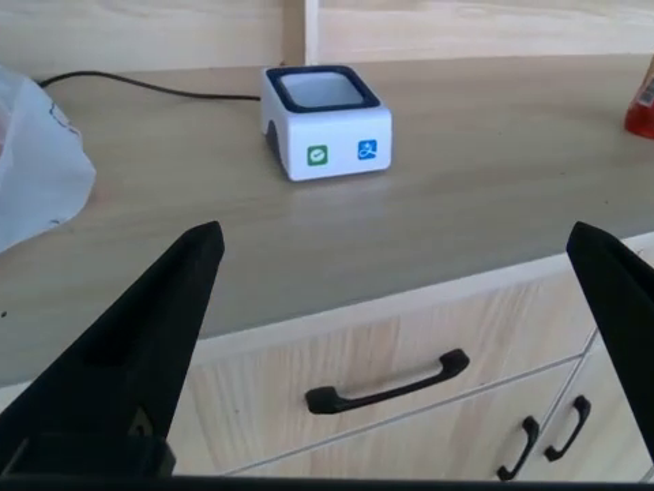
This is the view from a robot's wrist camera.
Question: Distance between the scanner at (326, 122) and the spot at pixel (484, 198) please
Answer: 14.7 centimetres

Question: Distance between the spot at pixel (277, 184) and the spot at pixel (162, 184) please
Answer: 9.2 centimetres

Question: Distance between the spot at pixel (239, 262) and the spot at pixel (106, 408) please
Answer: 22.7 centimetres

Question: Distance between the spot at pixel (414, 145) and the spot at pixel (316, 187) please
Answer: 13.6 centimetres

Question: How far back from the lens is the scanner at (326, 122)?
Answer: 36.3 centimetres

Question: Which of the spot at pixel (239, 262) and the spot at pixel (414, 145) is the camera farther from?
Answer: The spot at pixel (414, 145)

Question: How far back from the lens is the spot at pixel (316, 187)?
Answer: 38.0 centimetres

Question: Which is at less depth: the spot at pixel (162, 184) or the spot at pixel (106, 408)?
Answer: The spot at pixel (106, 408)

